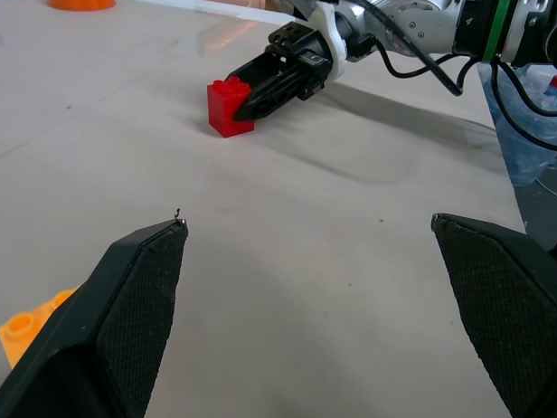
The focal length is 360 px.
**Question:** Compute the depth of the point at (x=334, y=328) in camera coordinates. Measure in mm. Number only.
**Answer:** 184

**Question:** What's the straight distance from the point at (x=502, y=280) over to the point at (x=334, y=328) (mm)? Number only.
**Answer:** 124

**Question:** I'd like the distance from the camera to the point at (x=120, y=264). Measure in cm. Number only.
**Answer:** 7.0

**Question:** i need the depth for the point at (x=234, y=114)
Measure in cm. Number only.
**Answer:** 30.0

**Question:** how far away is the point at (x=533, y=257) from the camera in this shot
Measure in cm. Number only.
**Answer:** 6.9

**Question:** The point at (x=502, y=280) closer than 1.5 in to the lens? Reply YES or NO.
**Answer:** NO

